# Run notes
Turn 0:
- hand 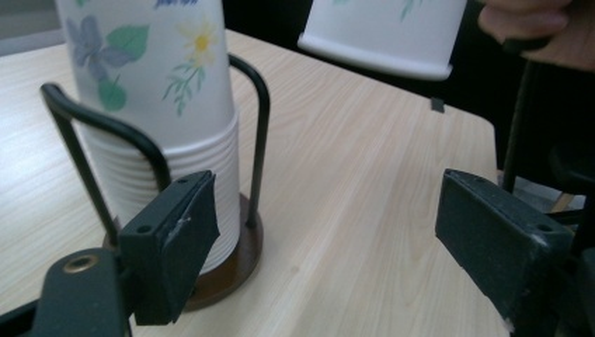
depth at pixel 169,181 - 0.122 metres
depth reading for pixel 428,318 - 0.211 metres
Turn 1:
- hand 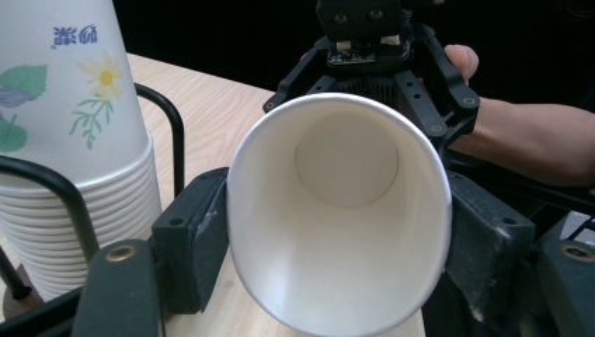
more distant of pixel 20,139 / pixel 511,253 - pixel 20,139
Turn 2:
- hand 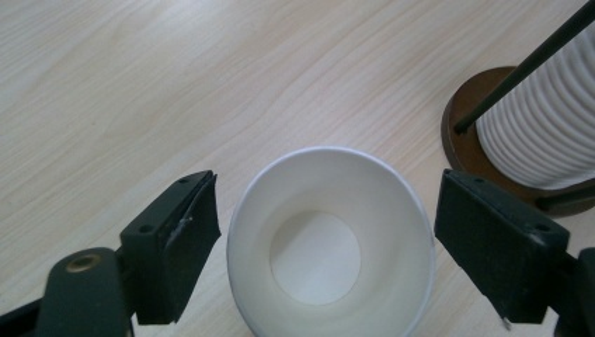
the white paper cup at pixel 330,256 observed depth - 0.182 metres
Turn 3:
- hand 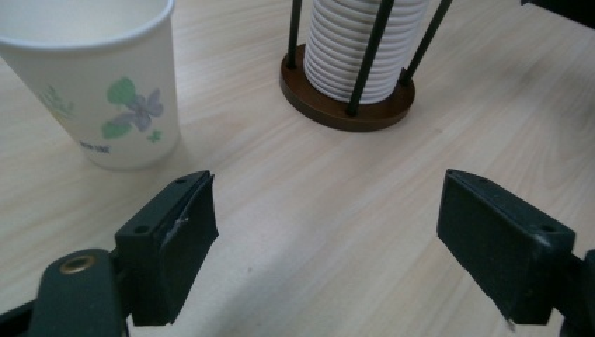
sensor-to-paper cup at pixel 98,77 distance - 0.116 metres
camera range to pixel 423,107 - 0.249 metres
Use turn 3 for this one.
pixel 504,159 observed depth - 0.225 metres
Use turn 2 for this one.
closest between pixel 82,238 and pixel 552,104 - pixel 552,104
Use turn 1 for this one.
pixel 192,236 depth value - 0.069 metres
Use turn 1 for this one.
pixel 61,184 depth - 0.111 metres
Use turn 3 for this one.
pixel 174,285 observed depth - 0.071 metres
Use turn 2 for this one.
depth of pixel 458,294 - 0.176 metres
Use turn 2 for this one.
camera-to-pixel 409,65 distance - 0.227 metres
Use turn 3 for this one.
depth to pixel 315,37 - 0.202 metres
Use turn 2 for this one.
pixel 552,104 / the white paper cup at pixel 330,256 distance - 0.134 metres
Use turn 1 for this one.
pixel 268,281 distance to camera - 0.094 metres
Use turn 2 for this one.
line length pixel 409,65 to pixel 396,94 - 0.028 metres
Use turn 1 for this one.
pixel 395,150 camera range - 0.123 metres
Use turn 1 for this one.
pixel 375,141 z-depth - 0.123 metres
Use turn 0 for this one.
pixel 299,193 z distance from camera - 0.284 metres
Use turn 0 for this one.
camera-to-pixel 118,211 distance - 0.161 metres
